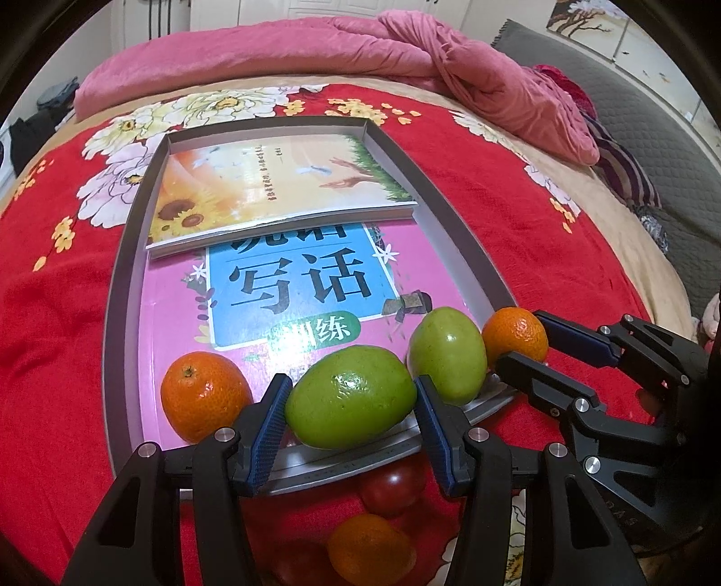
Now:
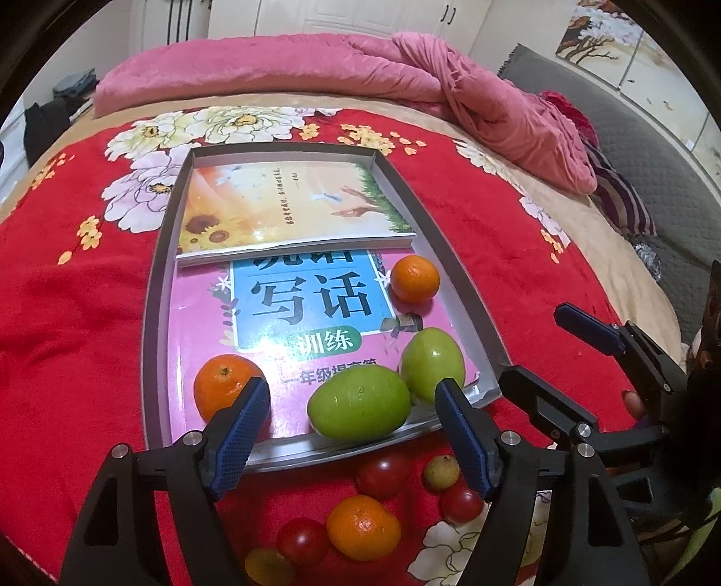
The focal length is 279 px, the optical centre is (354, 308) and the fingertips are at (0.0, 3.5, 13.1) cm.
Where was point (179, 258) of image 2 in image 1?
[149, 248]
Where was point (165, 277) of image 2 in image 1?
[134, 270]
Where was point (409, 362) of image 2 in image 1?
[418, 349]
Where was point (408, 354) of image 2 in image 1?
[417, 340]
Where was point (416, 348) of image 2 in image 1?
[426, 332]
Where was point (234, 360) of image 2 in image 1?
[204, 359]
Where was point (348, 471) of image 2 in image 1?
[352, 488]
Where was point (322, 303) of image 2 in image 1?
[312, 286]
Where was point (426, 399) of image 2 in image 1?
[442, 394]
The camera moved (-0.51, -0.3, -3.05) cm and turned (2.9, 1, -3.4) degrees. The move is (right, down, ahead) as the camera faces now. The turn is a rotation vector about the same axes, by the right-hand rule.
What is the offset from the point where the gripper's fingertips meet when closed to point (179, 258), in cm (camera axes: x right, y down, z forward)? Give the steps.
Match in image 1: (149, 248)
Lens distortion: too large to triangulate
Estimated depth ≈ 17.1 cm
Right of the camera ≈ -12.8 cm
Down from the camera ≈ -3.7 cm
Offset = (right, down, depth) - fingertips = (-12.8, -3.7, 17.1) - (0.0, 3.5, 13.1) = (-12.8, -7.2, 4.0) cm
Would closing now pinch that exact spot? no
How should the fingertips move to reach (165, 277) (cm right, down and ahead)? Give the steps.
Match in image 1: (134, 270)
Lens distortion: too large to triangulate
Estimated depth ≈ 16.3 cm
Right of the camera ≈ -13.4 cm
Down from the camera ≈ -2.2 cm
Offset = (right, down, depth) - fingertips = (-13.4, -2.2, 16.3) - (0.0, 3.5, 13.1) = (-13.4, -5.7, 3.2) cm
Would closing now pinch that exact spot? no
